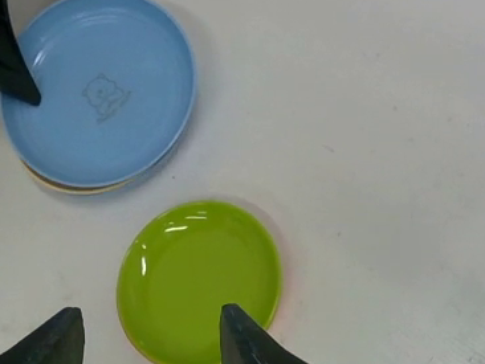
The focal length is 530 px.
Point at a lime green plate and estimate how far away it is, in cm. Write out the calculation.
Location: (207, 257)
Edge pixels: (130, 340), (263, 227)
Size in pixels = √((263 − 130)² + (340 − 227)²) = 175 px
True size ≈ 15.1 cm
Depth = focal length × true size / size in pixels = 530 × 15.1 / 175 = 45.7 cm
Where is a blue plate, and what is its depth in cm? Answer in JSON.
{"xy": [109, 58], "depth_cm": 53.6}
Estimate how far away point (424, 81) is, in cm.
45.0
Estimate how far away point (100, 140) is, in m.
0.518
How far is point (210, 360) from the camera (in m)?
0.432
